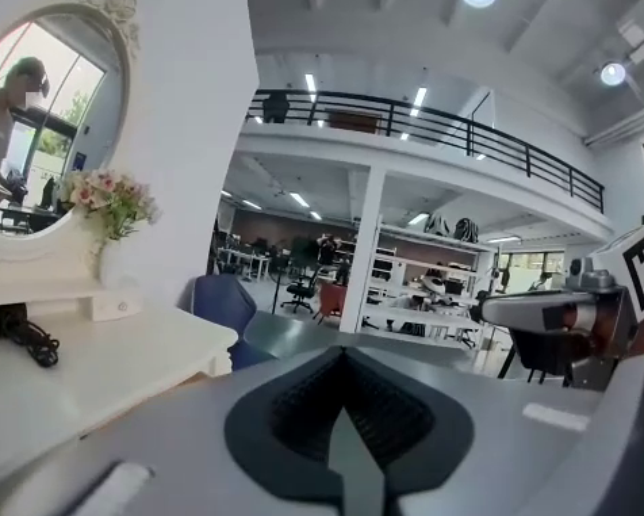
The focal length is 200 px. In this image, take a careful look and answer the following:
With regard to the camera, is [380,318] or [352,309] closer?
[352,309]

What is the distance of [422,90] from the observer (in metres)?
3.303

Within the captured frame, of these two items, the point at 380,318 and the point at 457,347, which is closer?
the point at 457,347

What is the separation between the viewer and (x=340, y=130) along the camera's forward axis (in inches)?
101.62

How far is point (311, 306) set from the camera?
430.3 cm

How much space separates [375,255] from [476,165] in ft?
6.449

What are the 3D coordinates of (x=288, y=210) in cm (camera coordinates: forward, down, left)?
(609.2, -143.5, 101.5)

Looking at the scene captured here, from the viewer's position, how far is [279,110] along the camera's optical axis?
304.6cm

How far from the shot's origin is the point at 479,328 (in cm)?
278.7

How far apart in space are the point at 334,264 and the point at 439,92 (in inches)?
188.73

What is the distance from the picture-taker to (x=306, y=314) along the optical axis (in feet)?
12.864

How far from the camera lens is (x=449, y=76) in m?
2.743

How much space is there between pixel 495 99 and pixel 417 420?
515.2 centimetres

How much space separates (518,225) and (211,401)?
5380 mm

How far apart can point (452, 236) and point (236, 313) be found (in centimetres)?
291.9

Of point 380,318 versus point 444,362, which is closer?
point 444,362

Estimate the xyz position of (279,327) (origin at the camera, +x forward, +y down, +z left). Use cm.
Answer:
(268.5, 93.3, 58.2)

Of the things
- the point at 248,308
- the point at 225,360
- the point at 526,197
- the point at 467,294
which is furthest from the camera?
the point at 467,294

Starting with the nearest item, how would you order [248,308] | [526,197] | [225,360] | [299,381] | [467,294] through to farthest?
[299,381]
[225,360]
[248,308]
[526,197]
[467,294]

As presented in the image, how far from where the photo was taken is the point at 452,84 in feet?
9.494

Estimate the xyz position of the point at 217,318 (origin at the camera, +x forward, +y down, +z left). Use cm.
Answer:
(94.5, 30.1, 52.0)

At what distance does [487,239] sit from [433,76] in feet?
13.134

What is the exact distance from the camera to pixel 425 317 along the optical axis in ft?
10.237
